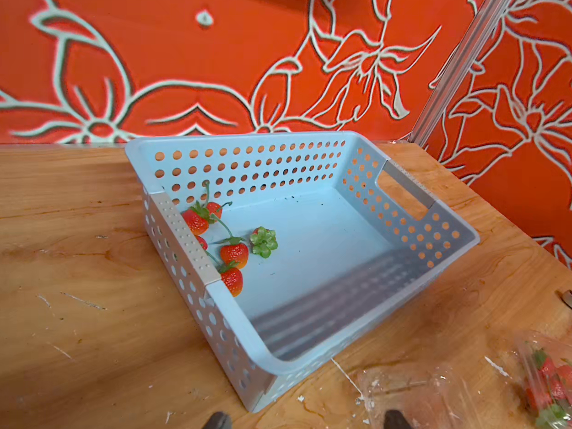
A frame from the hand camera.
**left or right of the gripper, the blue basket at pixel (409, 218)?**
right

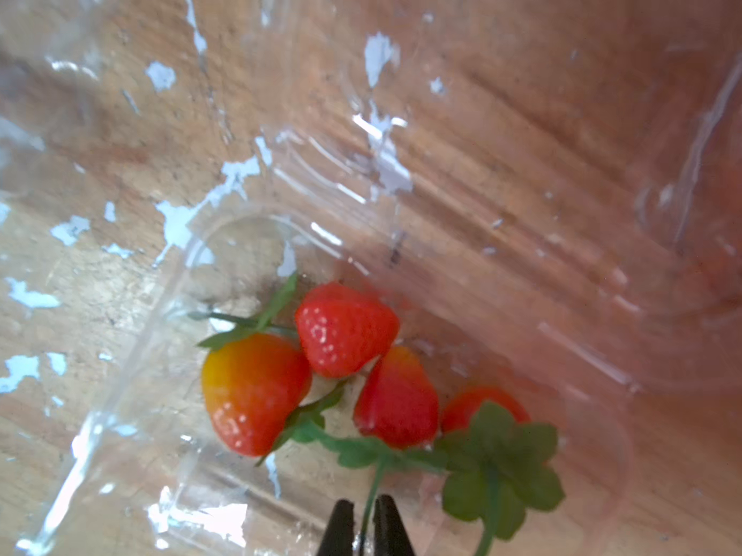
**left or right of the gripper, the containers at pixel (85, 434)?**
left

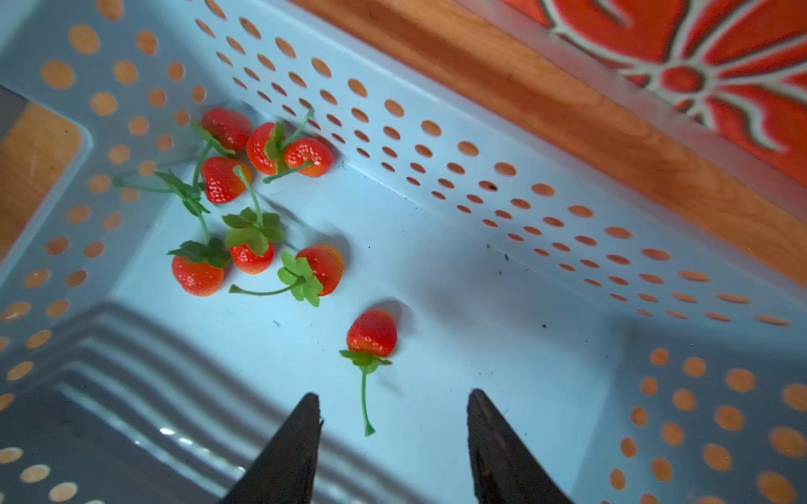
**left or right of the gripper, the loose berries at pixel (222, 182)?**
left

